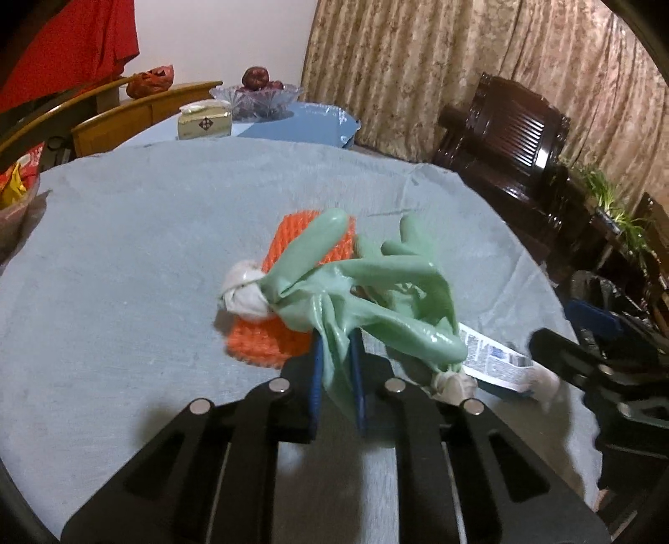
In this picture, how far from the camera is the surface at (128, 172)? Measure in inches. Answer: Maybe 11.9 inches.
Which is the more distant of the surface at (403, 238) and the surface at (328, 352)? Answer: The surface at (403, 238) lies farther out.
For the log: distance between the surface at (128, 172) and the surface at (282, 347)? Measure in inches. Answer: It's about 16.5 inches.
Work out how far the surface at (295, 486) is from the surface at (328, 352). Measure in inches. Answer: approx 3.3 inches
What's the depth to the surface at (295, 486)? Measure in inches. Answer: Looks like 4.0 inches.
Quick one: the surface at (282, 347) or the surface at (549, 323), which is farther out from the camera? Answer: My answer is the surface at (549, 323).
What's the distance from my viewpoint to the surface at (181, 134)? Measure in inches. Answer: Depth: 15.4 inches.
